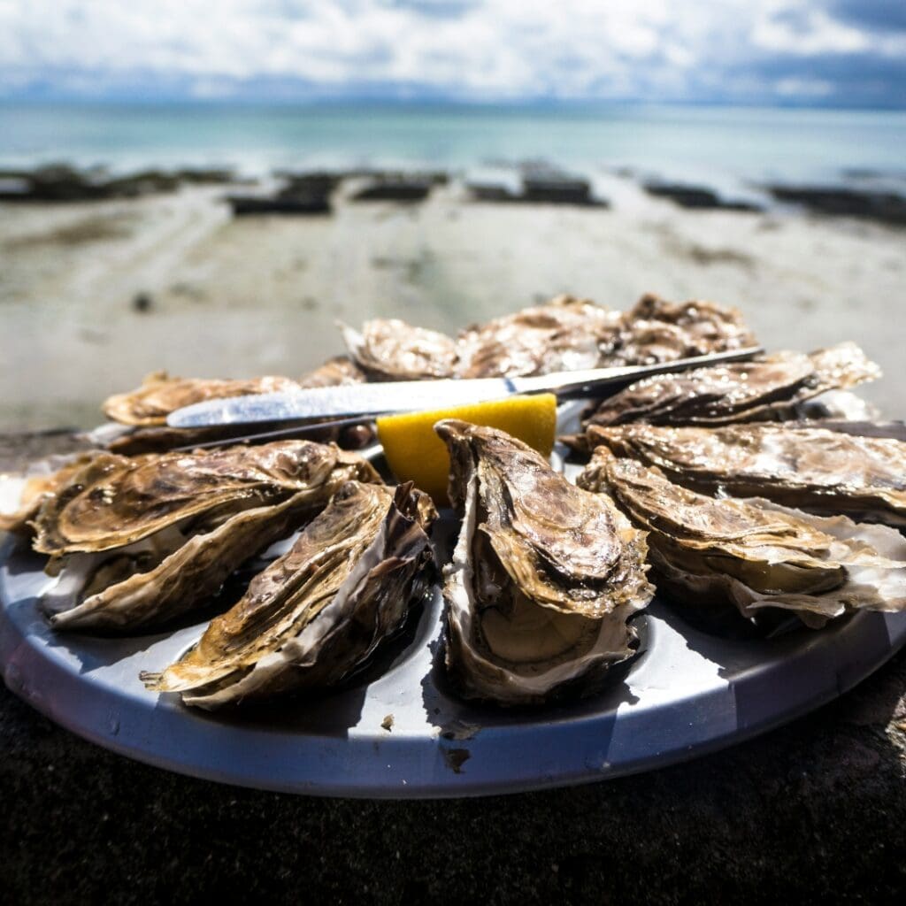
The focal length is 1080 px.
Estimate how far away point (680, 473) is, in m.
0.340
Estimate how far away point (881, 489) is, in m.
0.317
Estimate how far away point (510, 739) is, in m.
0.265
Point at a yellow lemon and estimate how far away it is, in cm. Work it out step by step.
Position in the image: (432, 451)
Endpoints: (385, 455), (556, 411)
Span in the image = √((556 - 385)² + (455 - 411)²) = 177 px
Actual span ≈ 5.6 cm
Depth = focal length × actual span / span in the image = 1080 × 5.6 / 177 = 34.2 cm
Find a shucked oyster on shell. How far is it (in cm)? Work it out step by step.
Position in the image: (176, 527)
Endpoints: (50, 573), (357, 456)
Span in the image = √((357 - 50)² + (573 - 456)²) = 329 px
Actual span ≈ 9.7 cm
Depth = focal length × actual span / span in the image = 1080 × 9.7 / 329 = 31.8 cm
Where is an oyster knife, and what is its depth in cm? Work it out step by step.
Position in the image: (425, 391)
Endpoints: (166, 418), (760, 350)
Span in the image = √((760 - 166)² + (418 - 350)²) = 598 px
Actual span ≈ 19.9 cm
Depth = focal length × actual span / span in the image = 1080 × 19.9 / 598 = 35.9 cm
